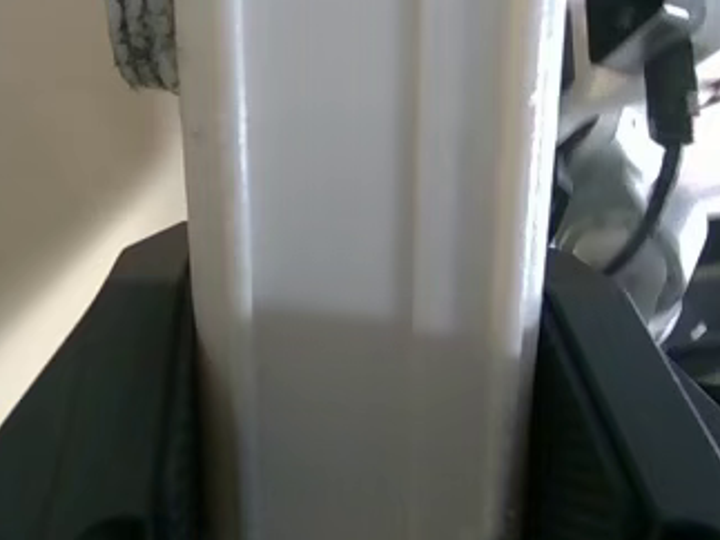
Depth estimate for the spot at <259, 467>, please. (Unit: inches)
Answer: Its depth is about 2.8in.
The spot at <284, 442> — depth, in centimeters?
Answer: The camera is 7.1cm from the spot at <284, 442>.
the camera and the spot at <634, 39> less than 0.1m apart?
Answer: no
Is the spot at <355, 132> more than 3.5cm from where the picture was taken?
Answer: yes
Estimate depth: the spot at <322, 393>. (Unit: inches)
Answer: The spot at <322, 393> sits about 2.7in away.
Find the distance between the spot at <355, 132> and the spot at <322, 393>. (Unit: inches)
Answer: The distance is about 0.8in.
